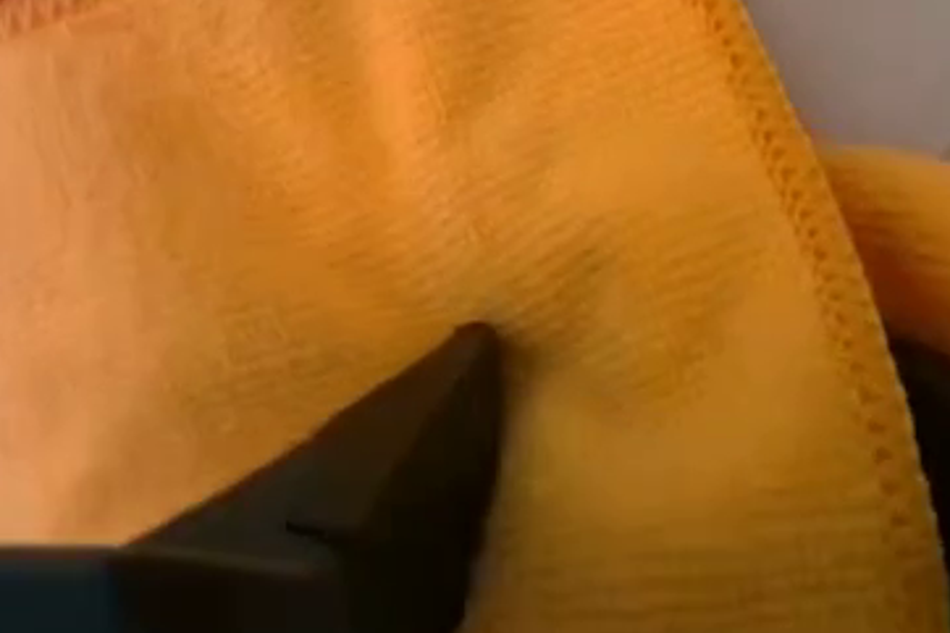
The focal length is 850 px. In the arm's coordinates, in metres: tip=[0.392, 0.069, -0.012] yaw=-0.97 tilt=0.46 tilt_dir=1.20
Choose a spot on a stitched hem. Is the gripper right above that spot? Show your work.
Stitched hem: at (801, 214)
Spot straight below the gripper: (665, 374)
Error right in the picture ≈ 0.018 m
Error up in the picture ≈ 0.021 m
Picture right, in the arm's axes = (cos(yaw), sin(yaw)) = (cos(-0.97), sin(-0.97)) = (0.565, -0.825)
Picture up, in the arm's axes = (-sin(yaw), cos(yaw)) = (0.825, 0.565)
Move = error right × picture right + error up × picture up = 0.018 × (0.565, -0.825) + 0.021 × (0.825, 0.565) = (0.027, -0.003) m
Goal = tip + move = (0.392, 0.069) + (0.027, -0.003) = (0.419, 0.066) m
Distance to move = √(0.027² + (-0.003)²) = 0.027 m
Lined up (within 0.02 m)? 0.027 ≥ 0.02, so no
